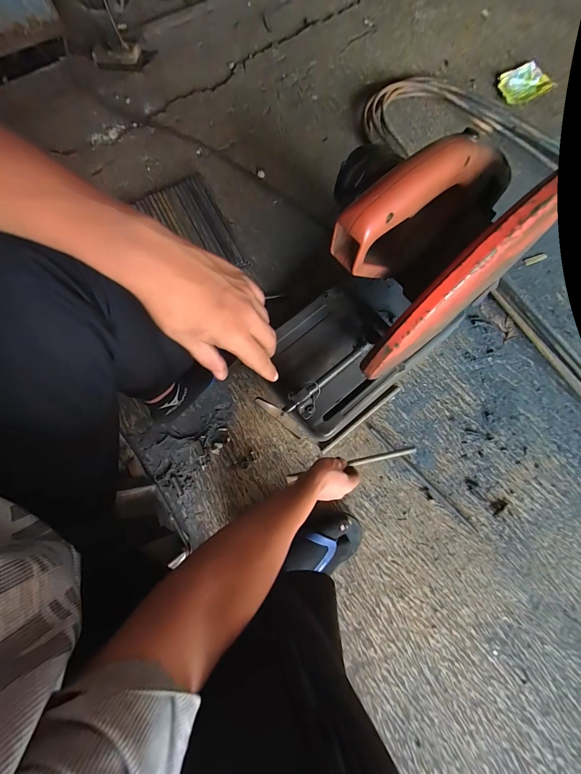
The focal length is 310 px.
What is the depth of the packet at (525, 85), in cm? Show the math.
Edge pixels: (499, 95), (545, 73)
True span ~ 15.4 cm
Span in the image = sqrt((545 - 499)**2 + (95 - 73)**2) = 51 px
Distance from the camera = focal length * true span / span in the image = 310 * 15.4 / 51 = 93.6 cm
